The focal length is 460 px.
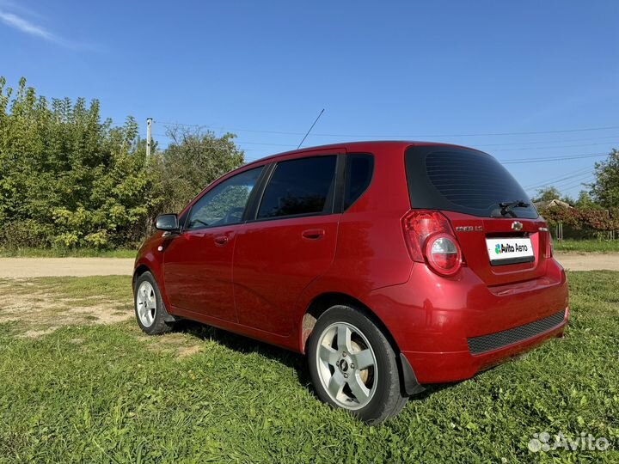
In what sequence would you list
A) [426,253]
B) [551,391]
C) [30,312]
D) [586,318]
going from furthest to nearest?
1. [30,312]
2. [586,318]
3. [551,391]
4. [426,253]

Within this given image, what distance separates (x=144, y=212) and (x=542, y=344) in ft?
52.5

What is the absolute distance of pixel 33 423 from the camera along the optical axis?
268cm

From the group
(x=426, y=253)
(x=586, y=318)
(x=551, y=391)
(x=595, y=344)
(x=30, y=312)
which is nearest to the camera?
(x=426, y=253)

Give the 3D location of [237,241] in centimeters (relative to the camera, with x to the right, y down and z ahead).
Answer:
(-56, 7, 363)

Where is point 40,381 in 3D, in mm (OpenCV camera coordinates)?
(-1944, 1079, 3344)

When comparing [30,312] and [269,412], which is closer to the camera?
[269,412]

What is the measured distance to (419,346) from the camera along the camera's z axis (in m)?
2.44

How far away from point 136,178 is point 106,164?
4.03 feet

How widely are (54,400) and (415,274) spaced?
246 cm

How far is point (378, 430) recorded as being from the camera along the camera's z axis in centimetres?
258

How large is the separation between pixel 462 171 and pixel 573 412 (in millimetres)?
1587

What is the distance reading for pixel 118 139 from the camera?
1675cm

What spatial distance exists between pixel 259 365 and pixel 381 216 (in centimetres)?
173

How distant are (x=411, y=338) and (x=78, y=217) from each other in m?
15.6

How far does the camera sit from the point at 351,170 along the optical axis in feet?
10.00

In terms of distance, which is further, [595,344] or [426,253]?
[595,344]

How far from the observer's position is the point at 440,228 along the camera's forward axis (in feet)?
8.30

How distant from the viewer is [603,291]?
6652 millimetres

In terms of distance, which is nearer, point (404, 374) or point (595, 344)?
point (404, 374)

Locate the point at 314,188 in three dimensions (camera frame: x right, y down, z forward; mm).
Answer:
(33, -306, 3252)

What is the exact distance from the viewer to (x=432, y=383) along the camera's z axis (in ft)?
8.20

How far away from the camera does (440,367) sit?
243 cm
